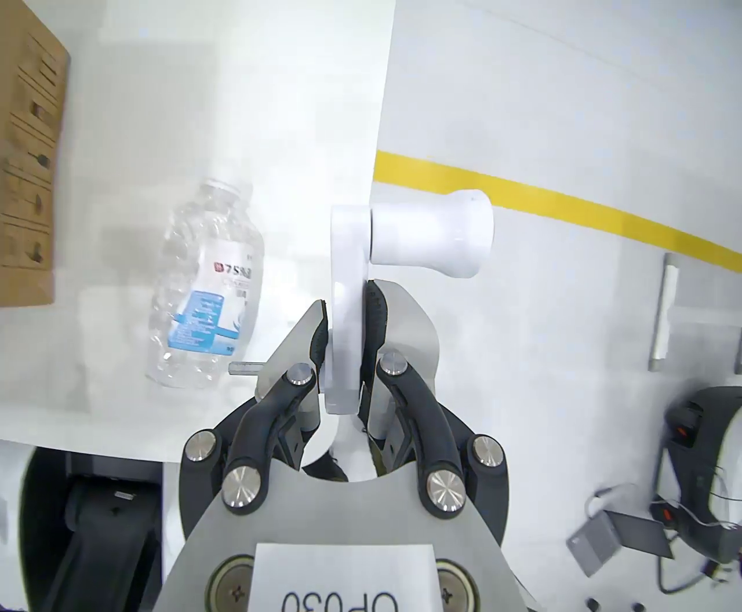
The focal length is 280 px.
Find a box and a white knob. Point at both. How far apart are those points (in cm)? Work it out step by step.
Box: pixel (32, 283), depth ≈ 21.5 cm
White knob: pixel (449, 235), depth ≈ 10.3 cm
Difference in the image plane ≈ 29.3 cm
Depth difference = 21.5 - 10.3 = 11.2 cm
Straight-line distance = √(difference in the image plane² + depth difference²) = √(29.3² + 11.2²) = 31.4 cm
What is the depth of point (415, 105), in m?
0.897
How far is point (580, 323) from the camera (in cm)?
100.6
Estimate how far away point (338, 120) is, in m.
0.265
